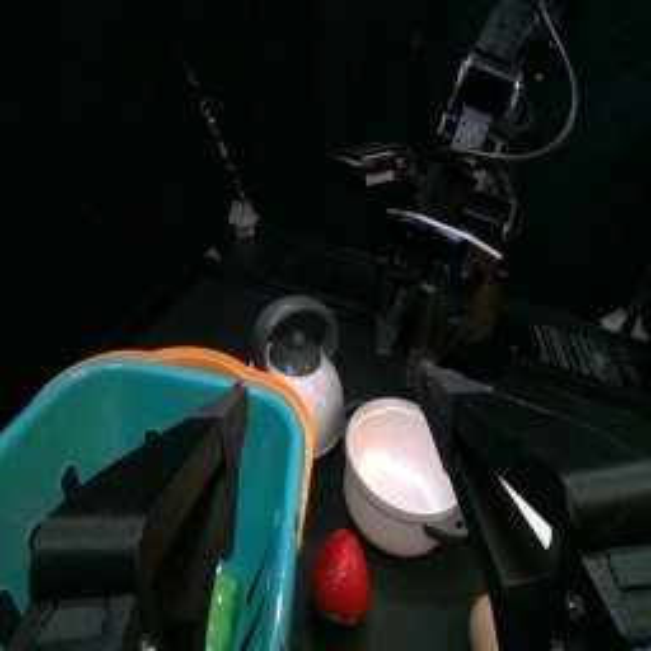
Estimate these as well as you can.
Q1. Depth to the point at (130, 436), please. I need it in centimetres. No need to be exact. Answer in a sentence.
A1. The depth of the point at (130, 436) is 30 cm.

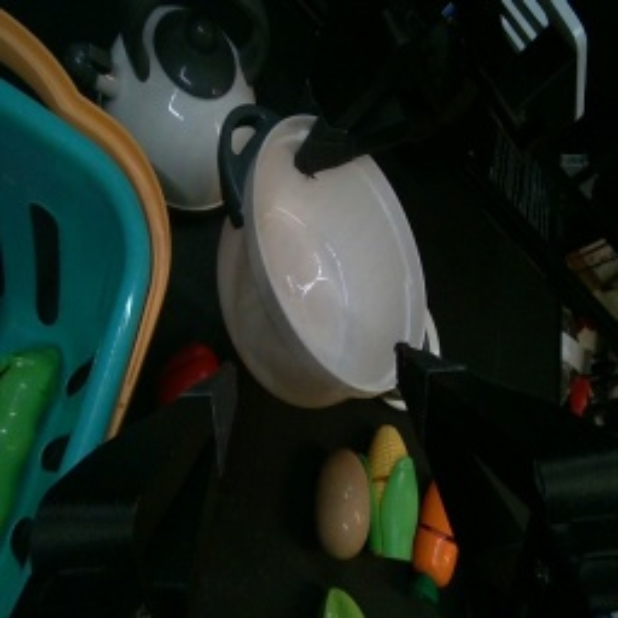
Q2. Depth to the point at (578, 199), please. I need it in centimetres. No need to be exact. Answer in a sentence.
A2. The depth of the point at (578, 199) is 62 cm.

